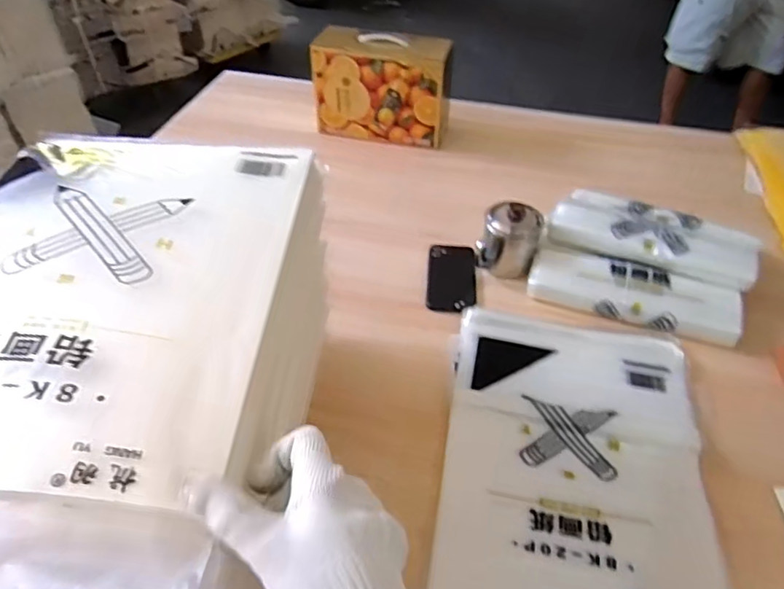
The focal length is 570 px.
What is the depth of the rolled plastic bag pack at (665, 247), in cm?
91.1
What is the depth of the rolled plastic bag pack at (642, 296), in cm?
85.8
